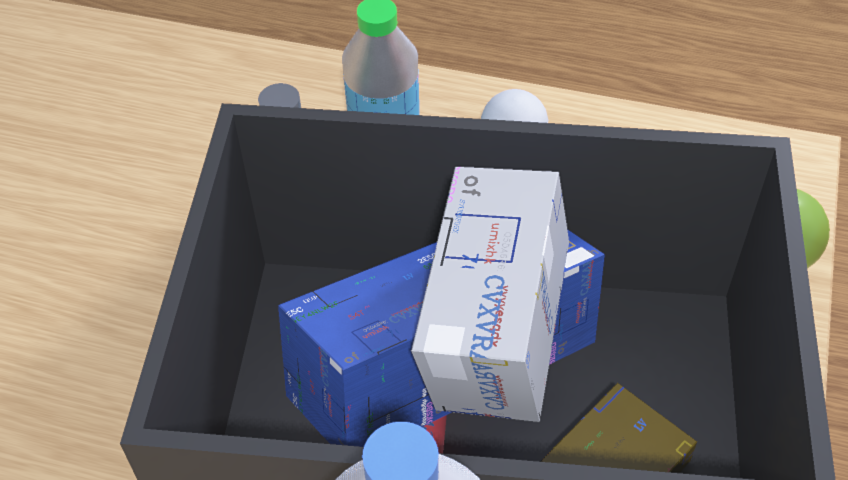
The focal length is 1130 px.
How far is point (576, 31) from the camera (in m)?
2.049
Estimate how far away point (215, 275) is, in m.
0.745
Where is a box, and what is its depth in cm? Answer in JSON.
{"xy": [494, 293], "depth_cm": 62.7}
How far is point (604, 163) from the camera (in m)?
0.763
